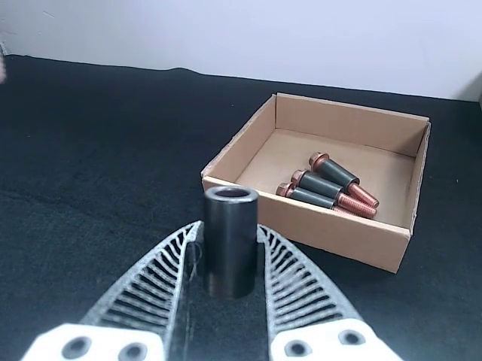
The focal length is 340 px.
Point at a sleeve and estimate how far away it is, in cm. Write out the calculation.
Pixel: (231, 240)
Edges: (228, 298), (231, 186)
Size in pixels = √((231 − 228)² + (298 − 186)²) = 112 px
Physical size ≈ 3.9 cm
Distance from the camera = focal length × physical size ÷ size in pixels = 340 × 3.9 ÷ 112 = 11.8 cm
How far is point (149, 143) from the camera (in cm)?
41.9
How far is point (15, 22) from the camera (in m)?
0.641
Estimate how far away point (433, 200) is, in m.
0.308
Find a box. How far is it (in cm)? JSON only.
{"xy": [331, 226], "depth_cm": 24.9}
